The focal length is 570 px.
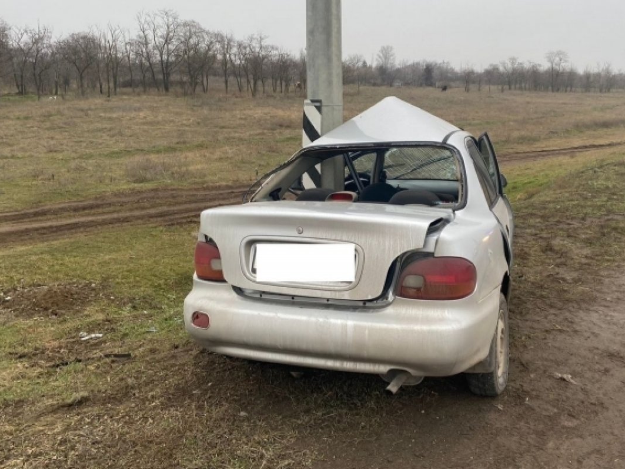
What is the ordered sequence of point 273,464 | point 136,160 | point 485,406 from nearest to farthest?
point 273,464, point 485,406, point 136,160

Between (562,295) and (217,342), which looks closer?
(217,342)

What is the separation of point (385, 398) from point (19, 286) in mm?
4436

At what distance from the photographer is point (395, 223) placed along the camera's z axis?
261 centimetres

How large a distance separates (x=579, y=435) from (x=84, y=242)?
25.0 feet

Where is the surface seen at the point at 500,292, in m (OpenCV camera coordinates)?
(1.07, 0.33, 3.26)

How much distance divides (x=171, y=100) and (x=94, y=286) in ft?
148

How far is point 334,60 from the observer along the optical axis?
18.7 ft

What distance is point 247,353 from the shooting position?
2.86 metres

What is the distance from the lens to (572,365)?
147 inches

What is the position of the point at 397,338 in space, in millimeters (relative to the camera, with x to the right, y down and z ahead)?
(381, 466, 2585)

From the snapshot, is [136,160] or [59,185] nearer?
[59,185]

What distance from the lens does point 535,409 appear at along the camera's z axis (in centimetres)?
314

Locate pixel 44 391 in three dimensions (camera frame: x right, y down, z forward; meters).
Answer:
(-1.56, 0.91, 3.35)

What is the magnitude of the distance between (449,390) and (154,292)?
3544 millimetres

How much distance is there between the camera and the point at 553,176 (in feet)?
46.0

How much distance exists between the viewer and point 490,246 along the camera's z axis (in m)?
3.05

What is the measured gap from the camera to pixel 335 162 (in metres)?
4.86

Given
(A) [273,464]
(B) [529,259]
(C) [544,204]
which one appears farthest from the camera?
(C) [544,204]

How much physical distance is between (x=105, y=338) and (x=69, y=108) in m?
36.4

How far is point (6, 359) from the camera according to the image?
3.91 m

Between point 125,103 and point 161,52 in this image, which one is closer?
point 125,103

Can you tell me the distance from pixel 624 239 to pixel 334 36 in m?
4.34
